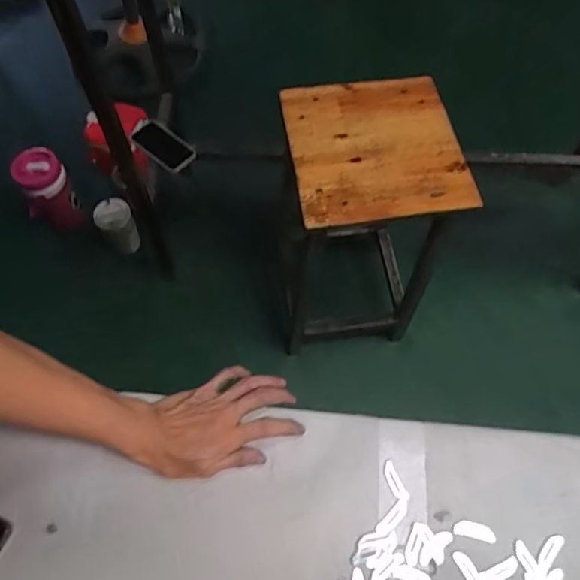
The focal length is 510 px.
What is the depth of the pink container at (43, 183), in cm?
139.8
